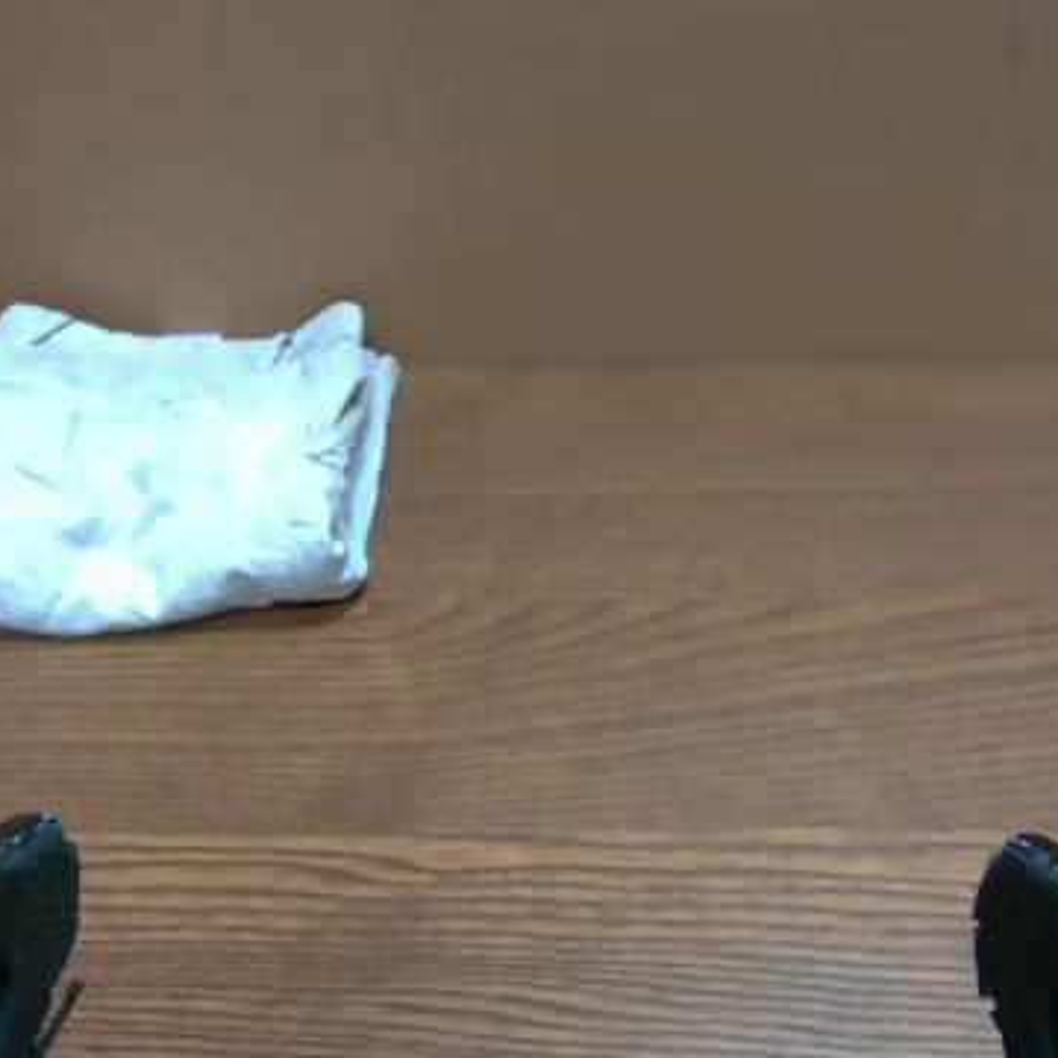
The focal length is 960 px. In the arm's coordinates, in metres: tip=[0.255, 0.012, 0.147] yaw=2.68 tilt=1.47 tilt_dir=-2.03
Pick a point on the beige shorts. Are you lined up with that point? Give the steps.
Beige shorts: at (63, 483)
Going straight down, the gripper lands: below the image
Error right in the image ≈ -0.209 m
Error up in the image ≈ 0.301 m
Image right, in the arm's axes = (cos(yaw), sin(yaw)) = (cos(2.68), sin(2.68)) = (-0.895, 0.445)
Image up, in the arm's axes = (-sin(yaw), cos(yaw)) = (-0.445, -0.895)
Move = error right × image right + error up × image up = -0.209 × (-0.895, 0.445) + 0.301 × (-0.445, -0.895) = (0.053, -0.362) m
Goal = tip + move = (0.255, 0.012) + (0.053, -0.362) = (0.308, -0.350) m
Distance to move = √(0.053² + (-0.362)²) = 0.366 m
Lined up (within 0.02 m)? 0.366 ≥ 0.02, so no
